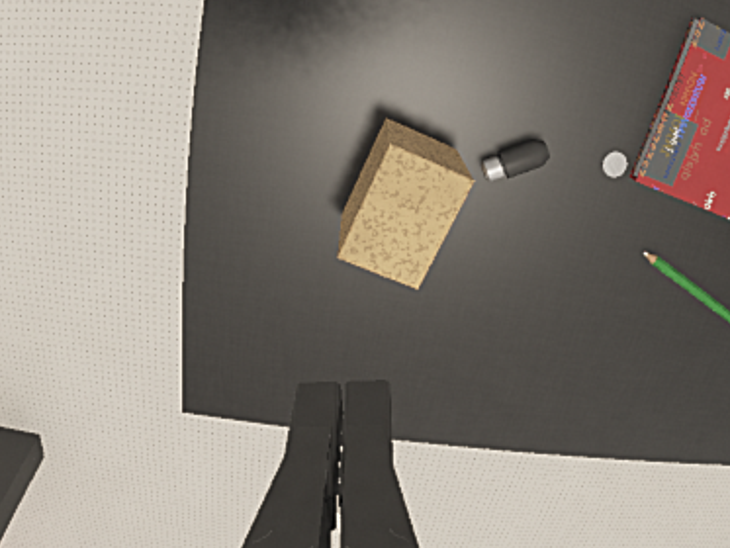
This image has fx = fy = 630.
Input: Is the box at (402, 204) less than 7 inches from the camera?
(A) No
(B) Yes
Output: A
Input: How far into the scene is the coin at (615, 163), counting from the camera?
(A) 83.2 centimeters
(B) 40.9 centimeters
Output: B
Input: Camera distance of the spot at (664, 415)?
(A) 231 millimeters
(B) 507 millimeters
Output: B
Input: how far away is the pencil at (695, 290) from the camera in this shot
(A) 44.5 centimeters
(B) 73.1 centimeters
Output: A
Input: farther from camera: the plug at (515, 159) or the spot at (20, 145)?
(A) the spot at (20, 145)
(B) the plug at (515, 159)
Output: A
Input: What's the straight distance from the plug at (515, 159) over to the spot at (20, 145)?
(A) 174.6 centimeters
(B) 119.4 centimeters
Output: B
